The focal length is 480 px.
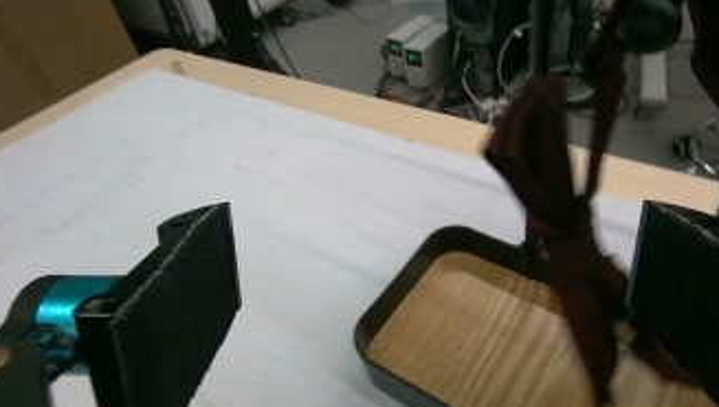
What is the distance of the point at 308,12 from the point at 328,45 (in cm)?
44.9

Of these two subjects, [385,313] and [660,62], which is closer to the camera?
[385,313]

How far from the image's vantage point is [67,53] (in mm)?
1748

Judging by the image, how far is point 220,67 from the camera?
0.62 meters

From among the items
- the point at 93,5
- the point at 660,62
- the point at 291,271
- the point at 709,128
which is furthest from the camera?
the point at 93,5

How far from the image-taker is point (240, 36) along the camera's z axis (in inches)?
54.61

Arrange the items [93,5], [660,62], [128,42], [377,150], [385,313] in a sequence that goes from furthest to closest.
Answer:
1. [128,42]
2. [93,5]
3. [660,62]
4. [377,150]
5. [385,313]

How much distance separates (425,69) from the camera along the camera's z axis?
1.61 meters

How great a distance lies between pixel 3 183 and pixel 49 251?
144 mm

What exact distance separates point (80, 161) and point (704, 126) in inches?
56.80

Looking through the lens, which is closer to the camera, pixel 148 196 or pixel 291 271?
pixel 291 271

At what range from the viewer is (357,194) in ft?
1.18

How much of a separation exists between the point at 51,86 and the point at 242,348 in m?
1.86

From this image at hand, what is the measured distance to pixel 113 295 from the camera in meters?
0.06

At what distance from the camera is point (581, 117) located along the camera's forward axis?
1453 mm

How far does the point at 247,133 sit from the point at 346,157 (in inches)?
4.44

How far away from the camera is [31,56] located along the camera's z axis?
167.2 centimetres

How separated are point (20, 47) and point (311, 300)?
183.3 cm

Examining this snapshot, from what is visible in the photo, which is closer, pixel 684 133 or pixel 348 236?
pixel 348 236

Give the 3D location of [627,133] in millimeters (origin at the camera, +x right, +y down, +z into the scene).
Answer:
(773, -203, 1339)

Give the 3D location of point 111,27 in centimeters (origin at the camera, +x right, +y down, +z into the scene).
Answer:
(-92.8, -65.8, 183.1)

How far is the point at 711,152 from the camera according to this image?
3.972 ft

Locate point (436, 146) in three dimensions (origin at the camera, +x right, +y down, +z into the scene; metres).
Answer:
(0.067, -0.049, 0.411)
